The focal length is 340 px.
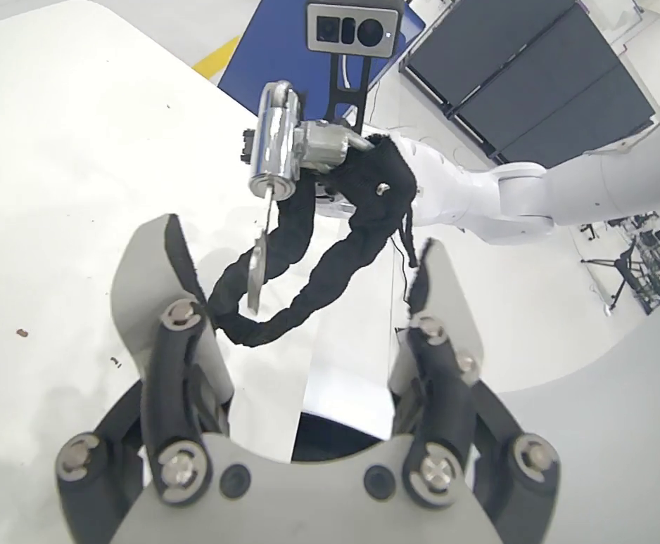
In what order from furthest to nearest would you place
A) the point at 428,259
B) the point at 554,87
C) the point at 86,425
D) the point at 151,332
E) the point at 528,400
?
the point at 554,87 → the point at 528,400 → the point at 86,425 → the point at 428,259 → the point at 151,332

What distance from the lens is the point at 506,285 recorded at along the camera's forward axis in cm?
289.8

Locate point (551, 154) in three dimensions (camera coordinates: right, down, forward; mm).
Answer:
(2550, -1345, 3805)

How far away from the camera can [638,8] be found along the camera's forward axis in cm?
451.7

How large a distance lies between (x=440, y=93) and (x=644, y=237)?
4.000 meters

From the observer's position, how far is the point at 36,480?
0.784 feet

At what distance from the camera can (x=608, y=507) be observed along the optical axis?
242mm

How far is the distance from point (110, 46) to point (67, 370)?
510 mm

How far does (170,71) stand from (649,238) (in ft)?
21.909

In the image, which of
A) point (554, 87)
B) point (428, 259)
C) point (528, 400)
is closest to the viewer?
point (428, 259)

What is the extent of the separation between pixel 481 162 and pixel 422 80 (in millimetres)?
1154

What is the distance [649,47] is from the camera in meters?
4.671

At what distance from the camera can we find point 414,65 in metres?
3.461

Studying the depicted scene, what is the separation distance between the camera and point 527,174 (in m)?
0.454

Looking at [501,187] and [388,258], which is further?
[388,258]

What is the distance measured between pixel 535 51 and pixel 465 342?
4.181m

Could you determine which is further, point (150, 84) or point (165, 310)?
point (150, 84)

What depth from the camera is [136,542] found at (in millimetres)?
52

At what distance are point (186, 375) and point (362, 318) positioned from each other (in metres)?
1.682

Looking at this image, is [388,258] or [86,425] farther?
[388,258]

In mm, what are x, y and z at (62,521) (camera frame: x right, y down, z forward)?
(-200, 188, 238)

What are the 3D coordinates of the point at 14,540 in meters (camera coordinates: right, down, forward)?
(-0.222, 0.192, 0.215)

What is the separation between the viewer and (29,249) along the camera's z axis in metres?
0.302
